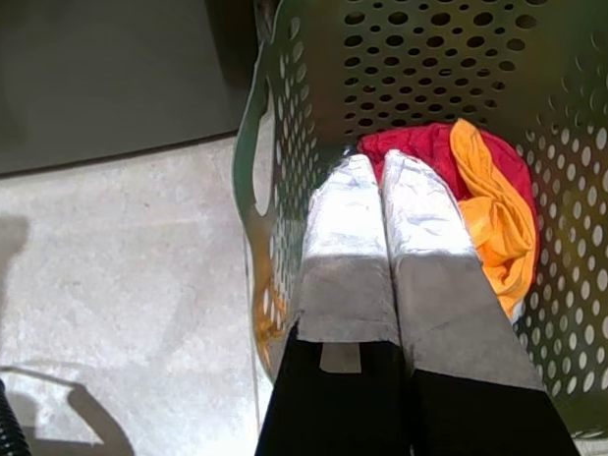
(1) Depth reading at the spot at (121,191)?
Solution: about 0.807 meters
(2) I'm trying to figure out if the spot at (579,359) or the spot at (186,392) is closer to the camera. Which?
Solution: the spot at (579,359)
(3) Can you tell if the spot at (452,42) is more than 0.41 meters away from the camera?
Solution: yep
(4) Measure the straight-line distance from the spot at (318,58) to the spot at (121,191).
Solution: about 0.338 meters
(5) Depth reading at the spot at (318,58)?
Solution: about 0.603 meters
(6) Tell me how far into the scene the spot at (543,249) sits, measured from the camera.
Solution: about 0.643 meters
